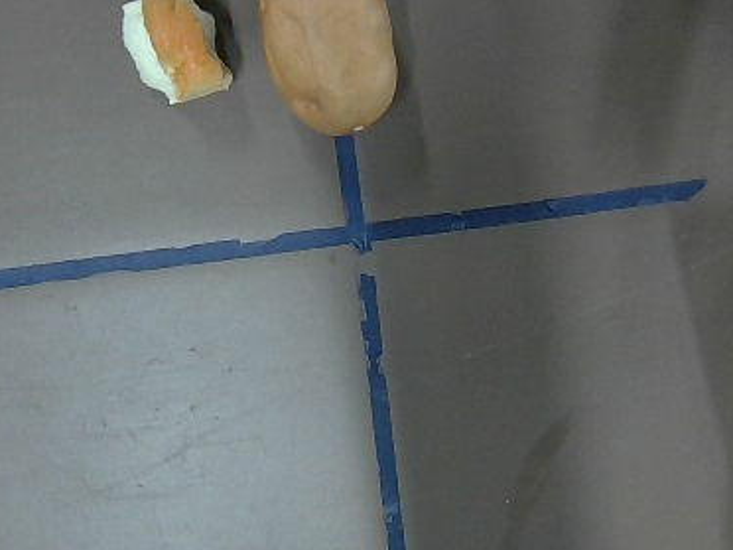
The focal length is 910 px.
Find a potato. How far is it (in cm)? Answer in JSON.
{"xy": [322, 4], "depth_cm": 40.2}
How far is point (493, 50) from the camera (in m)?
0.46
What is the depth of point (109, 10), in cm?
45.4
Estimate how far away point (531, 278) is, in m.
0.49
